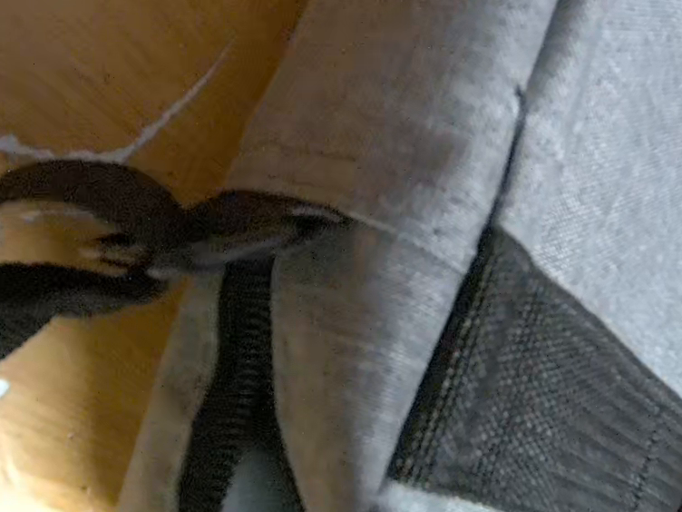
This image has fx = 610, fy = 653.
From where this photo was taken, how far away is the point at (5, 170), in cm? Estimated at 12.1 centimeters.
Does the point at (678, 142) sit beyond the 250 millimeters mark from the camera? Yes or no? No
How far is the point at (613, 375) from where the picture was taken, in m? I'd say 0.122 meters.
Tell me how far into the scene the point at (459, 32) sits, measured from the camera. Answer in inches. That's 3.7 inches.
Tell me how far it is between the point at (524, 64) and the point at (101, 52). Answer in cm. 8.2 centimeters or so.
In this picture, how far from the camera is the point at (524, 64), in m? Looks like 0.094 meters.
